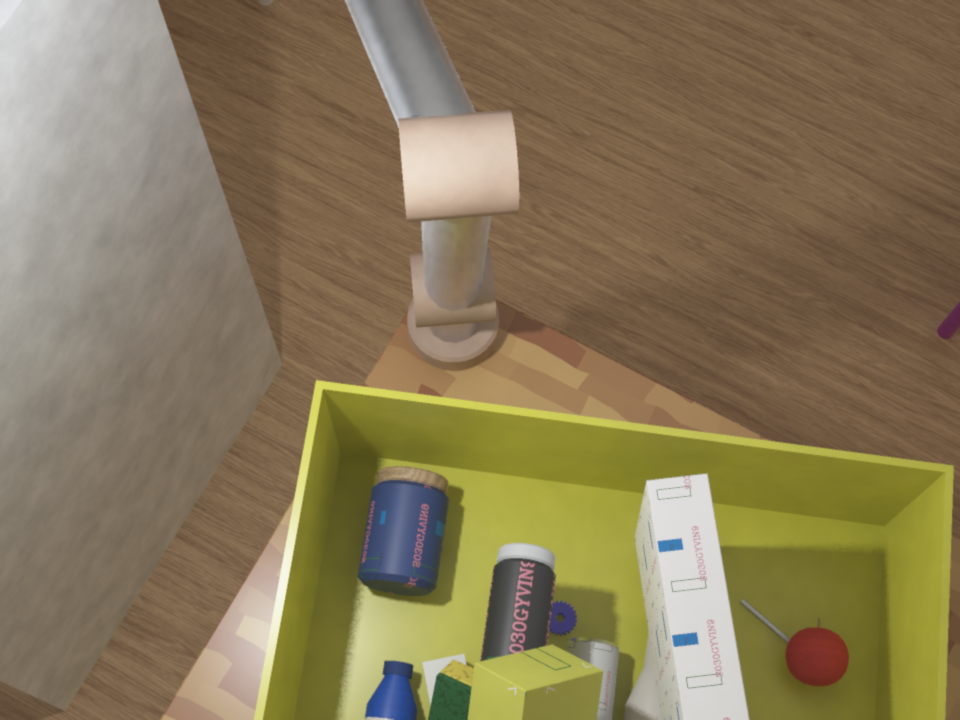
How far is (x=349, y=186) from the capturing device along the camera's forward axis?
2606 mm

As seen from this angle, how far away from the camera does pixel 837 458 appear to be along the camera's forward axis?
55.58 inches

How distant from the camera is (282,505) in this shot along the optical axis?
7.929 ft

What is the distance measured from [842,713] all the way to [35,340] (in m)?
0.920

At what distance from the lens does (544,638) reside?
1.420 metres

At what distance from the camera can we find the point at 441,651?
1562 mm

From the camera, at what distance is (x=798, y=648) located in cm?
151.4

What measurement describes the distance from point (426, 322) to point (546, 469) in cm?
19.9

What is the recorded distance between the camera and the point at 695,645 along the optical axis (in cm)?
130.3

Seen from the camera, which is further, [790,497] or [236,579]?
[236,579]

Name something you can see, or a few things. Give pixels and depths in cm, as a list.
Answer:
- jar [519,600]: 141.9 cm

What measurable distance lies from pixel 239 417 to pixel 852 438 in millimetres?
990

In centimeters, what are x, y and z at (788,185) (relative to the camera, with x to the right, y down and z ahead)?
(53.2, -30.1, 261.4)

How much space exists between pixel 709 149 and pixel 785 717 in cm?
131.7

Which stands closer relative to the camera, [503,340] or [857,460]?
[857,460]

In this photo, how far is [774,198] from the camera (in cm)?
260.6

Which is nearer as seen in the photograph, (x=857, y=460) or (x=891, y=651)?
(x=857, y=460)

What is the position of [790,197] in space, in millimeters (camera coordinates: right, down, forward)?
(534, -279, 2607)
